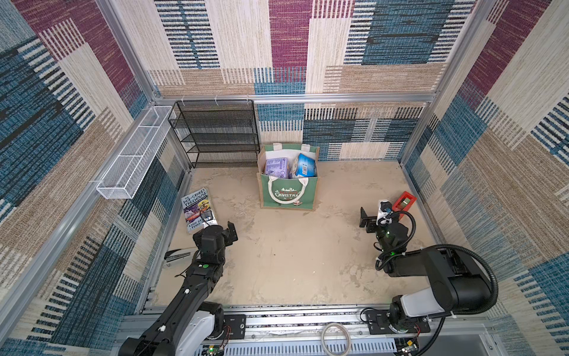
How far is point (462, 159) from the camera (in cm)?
84.5
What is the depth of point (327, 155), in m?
1.249
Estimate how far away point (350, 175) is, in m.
1.209
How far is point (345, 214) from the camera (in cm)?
102.5
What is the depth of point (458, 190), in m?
0.877
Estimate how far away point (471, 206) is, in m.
0.813
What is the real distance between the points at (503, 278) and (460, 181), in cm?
34.3
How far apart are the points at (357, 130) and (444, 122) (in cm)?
35.9
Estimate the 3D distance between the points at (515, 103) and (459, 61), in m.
0.297
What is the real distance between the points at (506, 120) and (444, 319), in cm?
64.3
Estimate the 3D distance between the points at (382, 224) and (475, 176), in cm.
36.3
